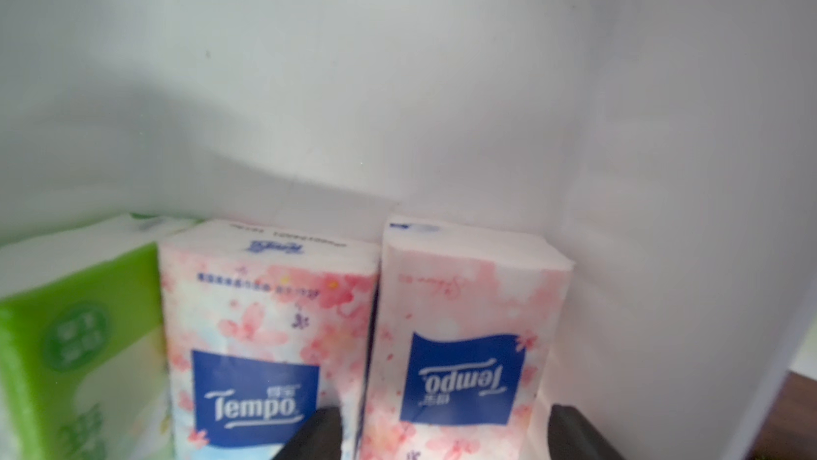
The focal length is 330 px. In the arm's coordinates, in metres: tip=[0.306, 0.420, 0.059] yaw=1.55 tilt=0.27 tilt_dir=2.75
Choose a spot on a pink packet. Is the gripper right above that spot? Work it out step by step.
Pink packet: pixel (460, 366)
Spot straight below the gripper: (443, 430)
Gap right in the picture: about 0.004 m
Gap up in the picture: about 0.020 m
Picture right, in the arm's axes = (cos(yaw), sin(yaw)) = (cos(1.55), sin(1.55)) = (0.021, 1.000)
Picture up, in the arm's axes = (-sin(yaw), cos(yaw)) = (-1.000, 0.021)
Move = gap right * picture right + gap up * picture up = 0.004 * (0.021, 1.000) + 0.020 * (-1.000, 0.021) = (-0.020, 0.004) m
Target = tip + move = (0.306, 0.420) + (-0.020, 0.004) = (0.286, 0.424) m
Length of the move = sqrt((-0.020)^2 + 0.004^2) = 0.02040 m
Lined up (within 0.02 m)? 0.02040 >= 0.02, so no
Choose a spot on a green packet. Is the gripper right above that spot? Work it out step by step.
Green packet: pixel (72, 351)
Spot straight below the gripper: (443, 430)
Gap right in the picture: about -0.076 m
Gap up in the picture: about 0.035 m
Picture right, in the arm's axes = (cos(yaw), sin(yaw)) = (cos(1.55), sin(1.55)) = (0.021, 1.000)
Picture up, in the arm's axes = (-sin(yaw), cos(yaw)) = (-1.000, 0.021)
Move = gap right * picture right + gap up * picture up = -0.076 * (0.021, 1.000) + 0.035 * (-1.000, 0.021) = (-0.037, -0.075) m
Target = tip + move = (0.306, 0.420) + (-0.037, -0.075) = (0.269, 0.345) m
Length of the move = sqrt((-0.037)^2 + (-0.075)^2) = 0.084 m
Lined up (within 0.02 m)? 0.084 >= 0.02, so no
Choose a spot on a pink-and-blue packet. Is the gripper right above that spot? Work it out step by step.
Pink-and-blue packet: pixel (260, 351)
Spot straight below the gripper: (443, 430)
Gap right in the picture: about -0.047 m
Gap up in the picture: about 0.026 m
Picture right, in the arm's axes = (cos(yaw), sin(yaw)) = (cos(1.55), sin(1.55)) = (0.021, 1.000)
Picture up, in the arm's axes = (-sin(yaw), cos(yaw)) = (-1.000, 0.021)
Move = gap right * picture right + gap up * picture up = -0.047 * (0.021, 1.000) + 0.026 * (-1.000, 0.021) = (-0.027, -0.046) m
Target = tip + move = (0.306, 0.420) + (-0.027, -0.046) = (0.279, 0.374) m
Length of the move = sqrt((-0.027)^2 + (-0.046)^2) = 0.053 m
Lined up (within 0.02 m)? 0.053 >= 0.02, so no
